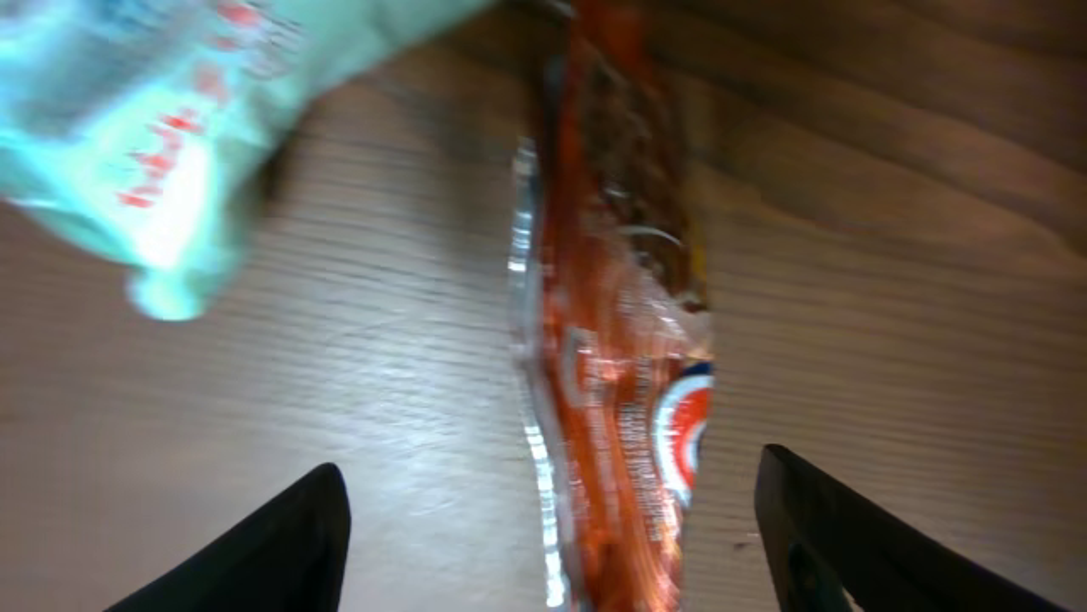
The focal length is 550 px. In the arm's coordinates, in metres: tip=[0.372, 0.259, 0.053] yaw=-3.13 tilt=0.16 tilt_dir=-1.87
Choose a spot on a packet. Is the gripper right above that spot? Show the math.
Packet: pixel (613, 347)
Going straight down, the gripper lands at: (528, 367)
Error right in the picture ≈ 0.016 m
Error up in the picture ≈ 0.021 m
Picture right, in the arm's axes = (cos(yaw), sin(yaw)) = (cos(-3.13), sin(-3.13)) = (-1.000, -0.012)
Picture up, in the arm's axes = (-sin(yaw), cos(yaw)) = (0.012, -1.000)
Move = error right × picture right + error up × picture up = 0.016 × (-1.000, -0.012) + 0.021 × (0.012, -1.000) = (-0.016, -0.021) m
Target = tip + move = (0.372, 0.259) + (-0.016, -0.021) = (0.356, 0.238) m
Length of the move = √((-0.016)² + (-0.021)²) = 0.026 m
Lined up (within 0.02 m)? 0.026 ≥ 0.02, so no
